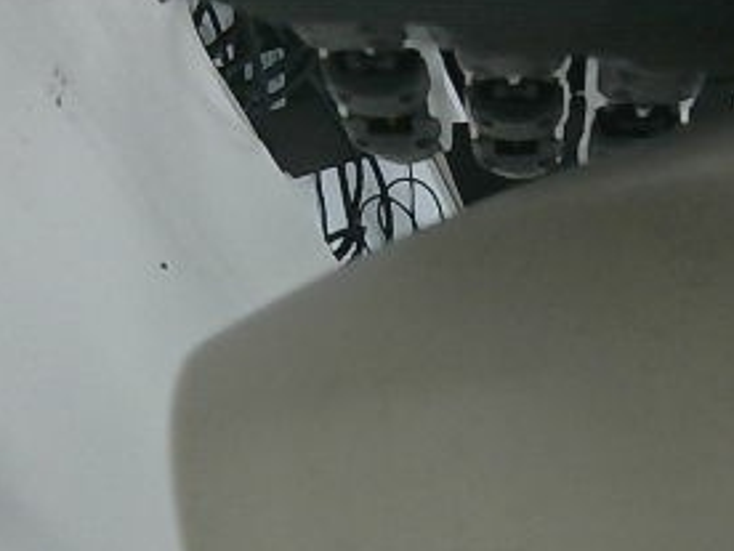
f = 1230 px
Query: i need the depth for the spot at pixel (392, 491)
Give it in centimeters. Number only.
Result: 12.0
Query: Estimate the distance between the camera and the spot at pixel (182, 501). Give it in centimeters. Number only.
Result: 13.8
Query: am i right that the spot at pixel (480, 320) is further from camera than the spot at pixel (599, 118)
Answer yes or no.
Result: No
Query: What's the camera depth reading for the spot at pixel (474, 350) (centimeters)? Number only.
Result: 11.9
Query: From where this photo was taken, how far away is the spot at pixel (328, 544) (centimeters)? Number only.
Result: 12.4
